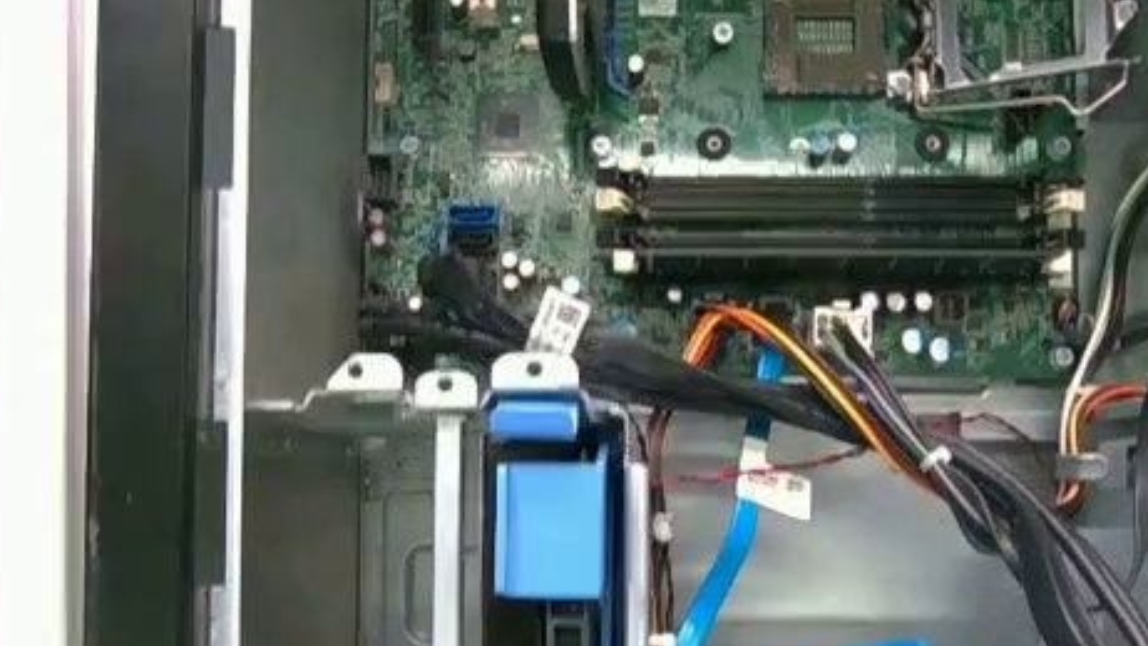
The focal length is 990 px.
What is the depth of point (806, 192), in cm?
33.1
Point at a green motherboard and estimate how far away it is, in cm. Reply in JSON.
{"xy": [746, 33], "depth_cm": 33.9}
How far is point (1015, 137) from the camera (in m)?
0.34
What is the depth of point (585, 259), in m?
0.34
